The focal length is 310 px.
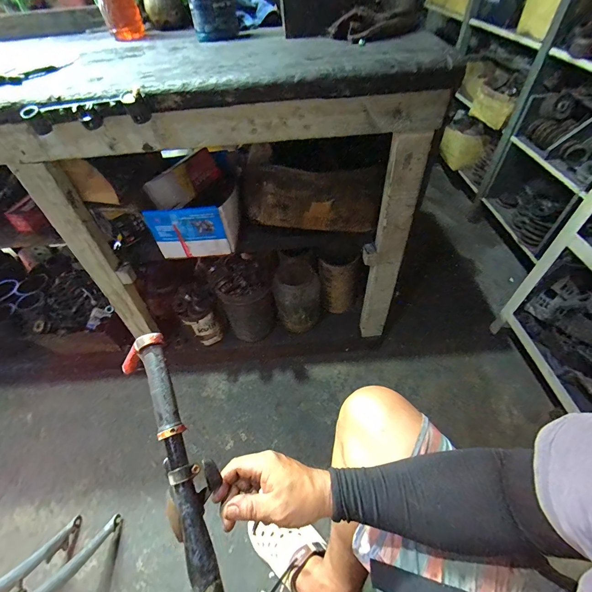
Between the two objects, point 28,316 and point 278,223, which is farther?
point 28,316

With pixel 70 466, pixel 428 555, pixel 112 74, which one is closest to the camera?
pixel 428 555

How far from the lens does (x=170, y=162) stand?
2.380 ft

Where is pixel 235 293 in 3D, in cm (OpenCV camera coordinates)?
(-17.2, -0.7, 89.1)

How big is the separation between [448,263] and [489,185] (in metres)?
0.41

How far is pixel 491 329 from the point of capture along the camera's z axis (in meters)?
1.08

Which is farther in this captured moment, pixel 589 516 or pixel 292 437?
pixel 292 437

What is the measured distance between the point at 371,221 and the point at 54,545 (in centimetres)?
108.7

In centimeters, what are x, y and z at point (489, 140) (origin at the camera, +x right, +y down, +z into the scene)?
(87.3, -70.0, 140.6)

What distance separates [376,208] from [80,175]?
0.66 m

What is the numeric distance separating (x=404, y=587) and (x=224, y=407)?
703 millimetres

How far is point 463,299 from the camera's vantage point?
117.6cm

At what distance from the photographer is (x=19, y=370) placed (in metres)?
1.09

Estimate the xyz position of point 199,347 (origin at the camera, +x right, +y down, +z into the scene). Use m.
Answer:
(-0.320, 0.170, 1.032)

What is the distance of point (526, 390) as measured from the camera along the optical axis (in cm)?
96.3

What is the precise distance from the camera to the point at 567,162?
105.3cm

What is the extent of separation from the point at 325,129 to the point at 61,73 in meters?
0.50

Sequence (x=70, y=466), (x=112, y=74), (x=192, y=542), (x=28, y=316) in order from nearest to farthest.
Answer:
1. (x=192, y=542)
2. (x=112, y=74)
3. (x=70, y=466)
4. (x=28, y=316)

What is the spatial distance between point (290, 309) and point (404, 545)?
0.63m

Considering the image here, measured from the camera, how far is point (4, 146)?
558mm

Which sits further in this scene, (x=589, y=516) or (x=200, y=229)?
(x=200, y=229)

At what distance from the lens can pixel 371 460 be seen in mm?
462

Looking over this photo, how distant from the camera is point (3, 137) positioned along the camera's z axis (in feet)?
1.79
